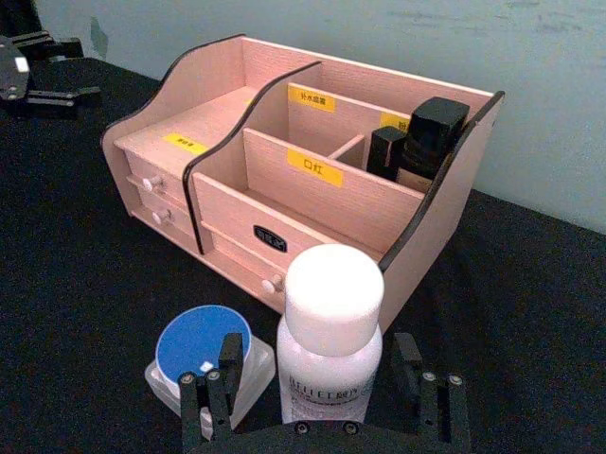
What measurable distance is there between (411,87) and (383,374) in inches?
9.04

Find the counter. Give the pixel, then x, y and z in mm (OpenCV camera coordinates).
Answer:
(76, 283), at (-191, 48, 316)

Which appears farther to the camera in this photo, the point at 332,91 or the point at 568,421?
the point at 332,91

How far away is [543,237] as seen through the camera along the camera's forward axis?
0.359m

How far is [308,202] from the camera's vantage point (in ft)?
0.988

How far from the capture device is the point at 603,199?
0.361 m

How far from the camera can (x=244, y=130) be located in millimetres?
304

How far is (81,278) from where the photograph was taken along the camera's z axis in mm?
319

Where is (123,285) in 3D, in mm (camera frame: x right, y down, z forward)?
(-150, 49, 314)

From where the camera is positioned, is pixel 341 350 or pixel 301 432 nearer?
pixel 301 432

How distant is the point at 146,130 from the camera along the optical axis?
350mm

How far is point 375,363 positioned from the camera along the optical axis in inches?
5.79

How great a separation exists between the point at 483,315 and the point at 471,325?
16 millimetres

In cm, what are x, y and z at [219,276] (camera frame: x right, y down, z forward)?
(-7.0, 4.3, 32.1)

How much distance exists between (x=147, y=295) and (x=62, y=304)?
0.067m

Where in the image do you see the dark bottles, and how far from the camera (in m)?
(420,143), 0.236 m

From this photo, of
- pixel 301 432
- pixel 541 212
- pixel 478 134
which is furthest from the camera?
pixel 541 212

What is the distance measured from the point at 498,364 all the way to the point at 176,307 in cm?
24.3

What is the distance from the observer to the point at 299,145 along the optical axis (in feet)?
1.173
